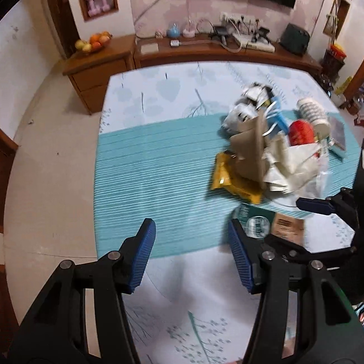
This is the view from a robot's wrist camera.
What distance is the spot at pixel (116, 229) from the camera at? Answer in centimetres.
24.3 centimetres

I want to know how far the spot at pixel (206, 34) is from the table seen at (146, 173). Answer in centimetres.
150.6 centimetres

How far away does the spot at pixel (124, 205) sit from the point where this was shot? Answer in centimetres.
25.7 centimetres

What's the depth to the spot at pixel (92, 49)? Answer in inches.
31.2 inches

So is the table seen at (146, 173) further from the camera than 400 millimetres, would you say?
no

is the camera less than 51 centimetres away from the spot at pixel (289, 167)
yes

